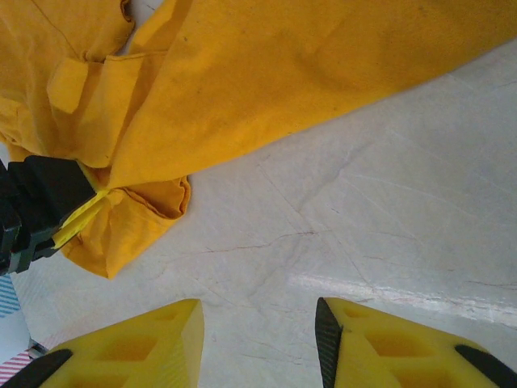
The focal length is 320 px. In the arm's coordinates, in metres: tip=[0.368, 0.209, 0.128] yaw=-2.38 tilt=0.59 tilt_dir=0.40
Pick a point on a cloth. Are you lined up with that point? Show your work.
Cloth: at (218, 78)
Spot straight below the gripper: (362, 211)
Gap right in the image ~ -0.084 m
Gap up in the image ~ 0.077 m
Image right, in the arm's axes = (cos(yaw), sin(yaw)) = (cos(-2.38), sin(-2.38)) = (-0.724, -0.690)
Image up, in the arm's axes = (-sin(yaw), cos(yaw)) = (0.690, -0.724)
Move = gap right * image right + gap up * image up = -0.084 * (-0.724, -0.690) + 0.077 * (0.690, -0.724) = (0.114, 0.002) m
New position = tip + move = (0.368, 0.209) + (0.114, 0.002) = (0.482, 0.211) m
Distance to move = sqrt(0.114**2 + 0.002**2) = 0.114 m
Lined up (within 0.02 m)? 0.114 >= 0.02, so no
